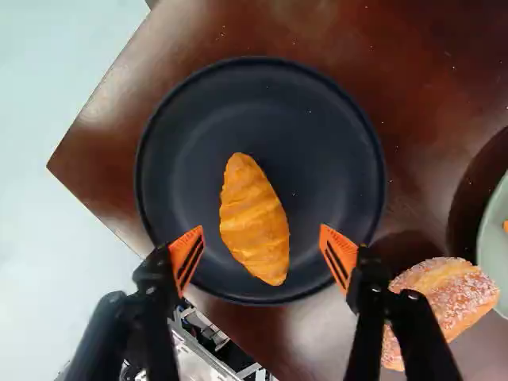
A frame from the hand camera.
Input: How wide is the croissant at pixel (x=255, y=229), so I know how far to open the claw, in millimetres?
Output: 64
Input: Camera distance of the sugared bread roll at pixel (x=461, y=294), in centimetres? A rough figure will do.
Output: 16
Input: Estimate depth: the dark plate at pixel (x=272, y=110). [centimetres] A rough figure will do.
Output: 19
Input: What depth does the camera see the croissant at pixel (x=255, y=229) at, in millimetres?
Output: 171
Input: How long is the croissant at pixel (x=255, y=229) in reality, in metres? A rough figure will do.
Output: 0.12
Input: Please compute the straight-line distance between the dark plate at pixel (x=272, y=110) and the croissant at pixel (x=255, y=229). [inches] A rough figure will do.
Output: 5
